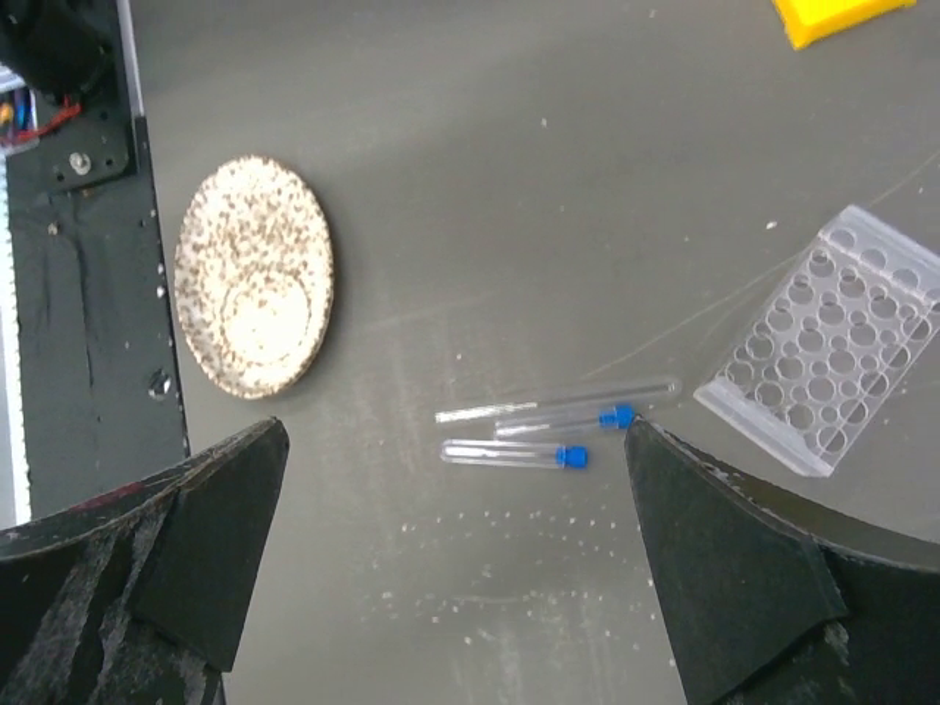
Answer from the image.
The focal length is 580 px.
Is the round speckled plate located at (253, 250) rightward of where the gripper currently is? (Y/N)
N
